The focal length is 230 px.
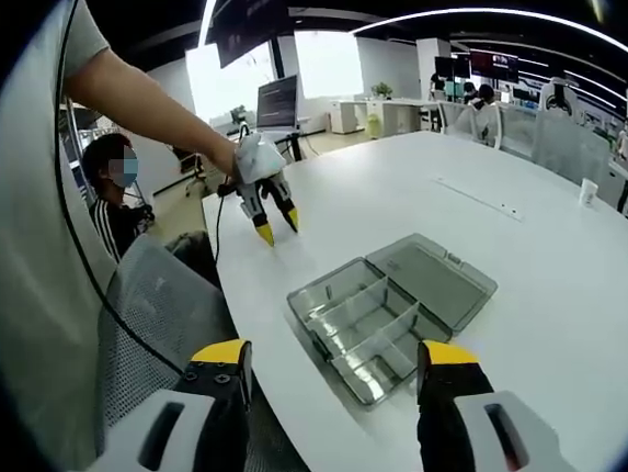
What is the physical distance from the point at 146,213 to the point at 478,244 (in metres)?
3.709

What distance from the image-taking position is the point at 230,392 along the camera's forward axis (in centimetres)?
6.4

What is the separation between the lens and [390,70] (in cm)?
439.2

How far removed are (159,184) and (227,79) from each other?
2.350 metres

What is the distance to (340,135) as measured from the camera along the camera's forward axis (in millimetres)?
4540

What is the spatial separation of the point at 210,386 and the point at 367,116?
15.036 ft

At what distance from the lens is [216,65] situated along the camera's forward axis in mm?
3035

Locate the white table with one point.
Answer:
(527,270)

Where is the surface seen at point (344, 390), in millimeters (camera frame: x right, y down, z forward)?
(31, 164, 207)

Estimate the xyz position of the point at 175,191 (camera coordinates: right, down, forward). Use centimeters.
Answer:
(-258.8, -83.7, 373.0)

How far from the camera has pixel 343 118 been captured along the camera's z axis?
439.3 cm

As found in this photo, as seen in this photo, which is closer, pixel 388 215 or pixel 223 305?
pixel 223 305

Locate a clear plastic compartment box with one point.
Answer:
[368,330]

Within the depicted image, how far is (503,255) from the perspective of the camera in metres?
0.305

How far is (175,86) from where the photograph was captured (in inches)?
114.92

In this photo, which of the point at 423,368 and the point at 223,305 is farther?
the point at 223,305

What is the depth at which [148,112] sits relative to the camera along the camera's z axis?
25.9 centimetres

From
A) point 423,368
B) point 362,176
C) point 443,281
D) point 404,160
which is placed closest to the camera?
point 423,368

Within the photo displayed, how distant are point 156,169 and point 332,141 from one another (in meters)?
3.478
